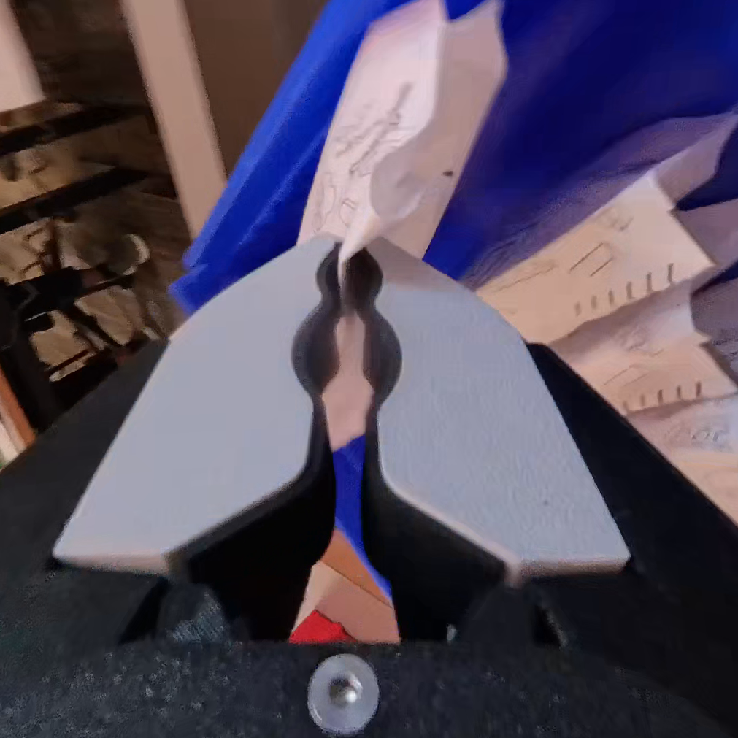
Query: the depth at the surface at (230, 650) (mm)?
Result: 55
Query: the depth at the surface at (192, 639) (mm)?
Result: 59
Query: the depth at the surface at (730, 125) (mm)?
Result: 166
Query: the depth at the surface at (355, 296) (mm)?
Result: 119
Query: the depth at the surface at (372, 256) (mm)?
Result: 114
